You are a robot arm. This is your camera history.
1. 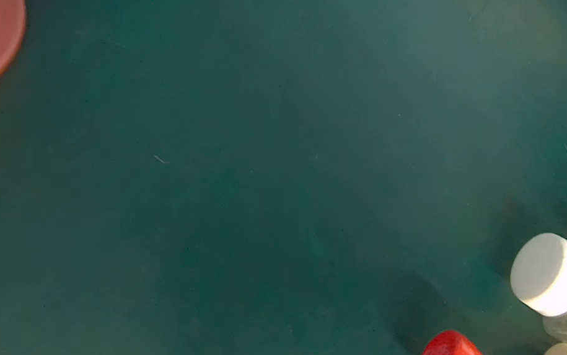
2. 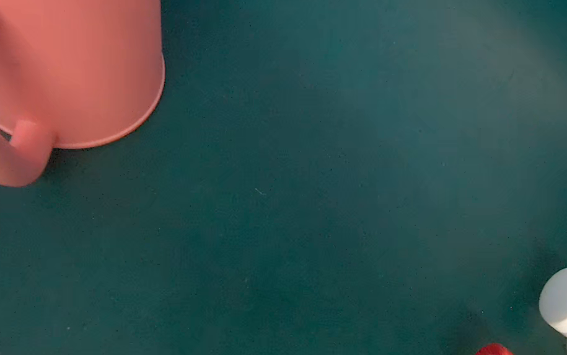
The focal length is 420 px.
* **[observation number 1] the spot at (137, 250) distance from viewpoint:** 0.200 meters.
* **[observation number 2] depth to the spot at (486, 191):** 0.291 meters.
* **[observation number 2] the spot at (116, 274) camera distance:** 0.222 meters.
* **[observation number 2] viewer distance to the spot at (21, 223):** 0.222 meters.
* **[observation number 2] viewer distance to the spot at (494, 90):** 0.326 meters.
